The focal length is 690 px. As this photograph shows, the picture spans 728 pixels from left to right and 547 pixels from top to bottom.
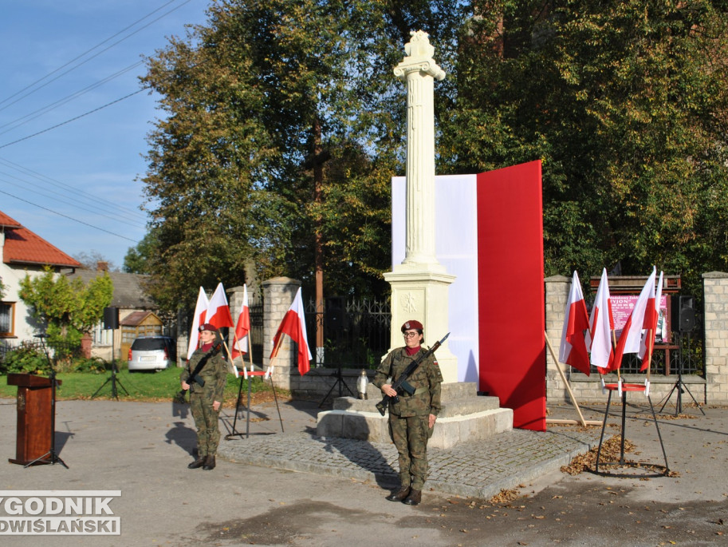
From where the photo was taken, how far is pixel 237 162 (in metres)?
23.5

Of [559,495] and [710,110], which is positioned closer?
[559,495]

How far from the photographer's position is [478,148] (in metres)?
19.8

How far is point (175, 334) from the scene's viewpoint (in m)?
38.3

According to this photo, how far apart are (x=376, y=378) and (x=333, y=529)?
169cm

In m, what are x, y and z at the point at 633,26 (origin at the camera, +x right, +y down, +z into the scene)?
(7.36, -6.73, 18.78)

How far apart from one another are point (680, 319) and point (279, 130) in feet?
53.1

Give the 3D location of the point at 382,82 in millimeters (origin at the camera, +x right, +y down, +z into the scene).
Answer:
(581, -6044, 21782)

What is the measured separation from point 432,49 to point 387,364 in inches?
230

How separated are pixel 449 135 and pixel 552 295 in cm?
671

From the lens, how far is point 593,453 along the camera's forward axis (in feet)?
31.6

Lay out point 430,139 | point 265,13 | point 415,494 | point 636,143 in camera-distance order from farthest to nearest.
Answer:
point 265,13
point 636,143
point 430,139
point 415,494

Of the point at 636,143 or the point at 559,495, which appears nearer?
the point at 559,495

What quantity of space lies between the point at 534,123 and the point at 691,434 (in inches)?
463

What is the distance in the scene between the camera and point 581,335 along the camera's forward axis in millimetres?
10733

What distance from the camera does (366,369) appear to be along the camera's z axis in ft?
56.3

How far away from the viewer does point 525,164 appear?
1183cm

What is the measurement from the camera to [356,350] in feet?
57.7

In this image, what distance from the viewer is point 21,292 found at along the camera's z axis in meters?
28.9

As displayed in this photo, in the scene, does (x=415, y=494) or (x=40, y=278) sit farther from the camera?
(x=40, y=278)

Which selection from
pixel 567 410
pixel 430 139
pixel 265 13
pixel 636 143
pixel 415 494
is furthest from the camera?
pixel 265 13

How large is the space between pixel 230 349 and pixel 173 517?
51.2 ft

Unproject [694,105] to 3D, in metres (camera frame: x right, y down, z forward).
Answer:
(8.79, -4.45, 18.27)
